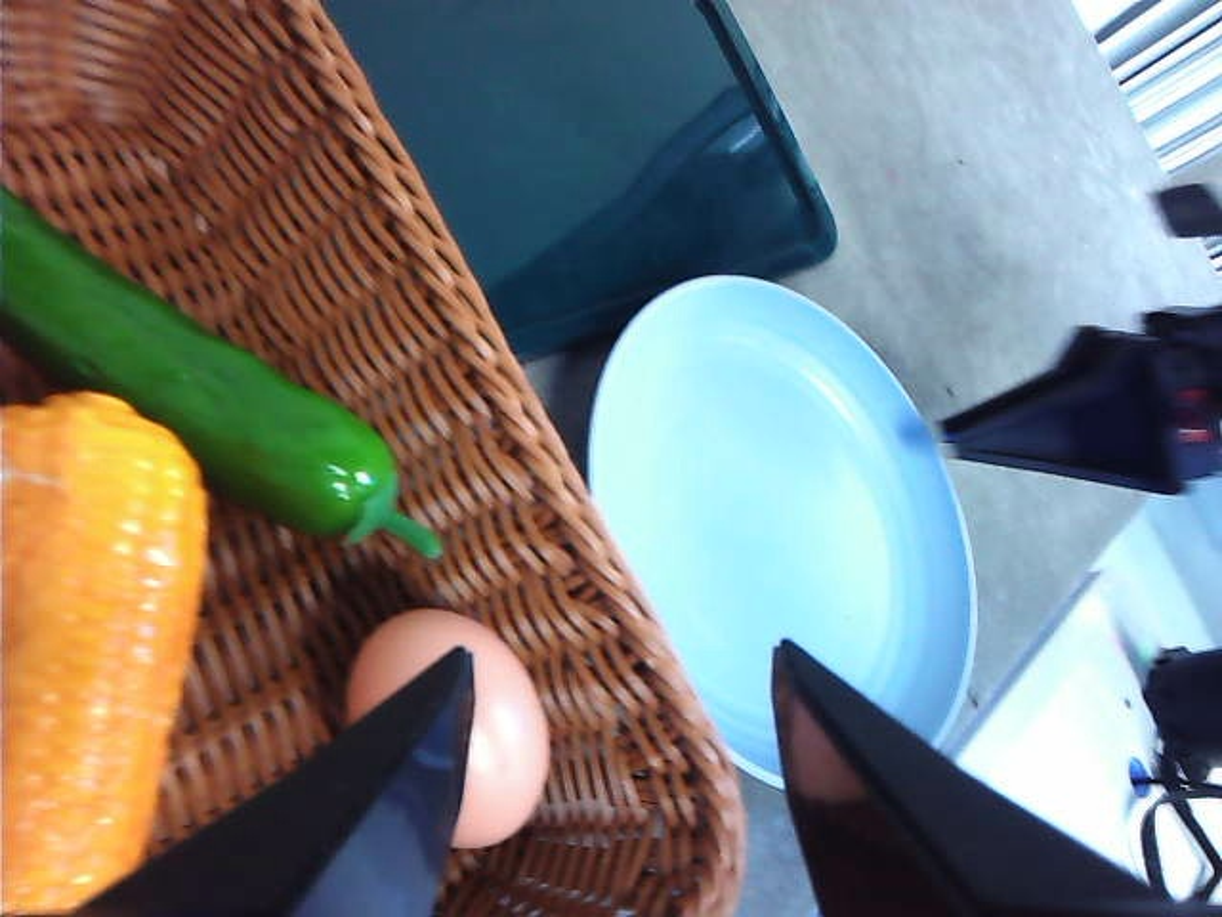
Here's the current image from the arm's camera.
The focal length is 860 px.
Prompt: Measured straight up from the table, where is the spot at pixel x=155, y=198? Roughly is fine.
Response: 0 centimetres

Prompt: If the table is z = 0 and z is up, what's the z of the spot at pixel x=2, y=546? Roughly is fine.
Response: 5 centimetres

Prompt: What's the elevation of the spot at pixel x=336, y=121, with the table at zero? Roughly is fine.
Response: 6 centimetres

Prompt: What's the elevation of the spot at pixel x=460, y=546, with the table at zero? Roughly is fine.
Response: 3 centimetres

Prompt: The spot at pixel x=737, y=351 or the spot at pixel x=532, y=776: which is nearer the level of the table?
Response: the spot at pixel x=737, y=351

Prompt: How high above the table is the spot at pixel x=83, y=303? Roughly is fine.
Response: 3 centimetres

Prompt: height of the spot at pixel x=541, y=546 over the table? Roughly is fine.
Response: 5 centimetres

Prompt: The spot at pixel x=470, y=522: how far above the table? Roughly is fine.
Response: 3 centimetres

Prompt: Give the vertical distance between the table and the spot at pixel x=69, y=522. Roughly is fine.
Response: 5 centimetres

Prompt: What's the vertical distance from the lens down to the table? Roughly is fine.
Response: 24 centimetres

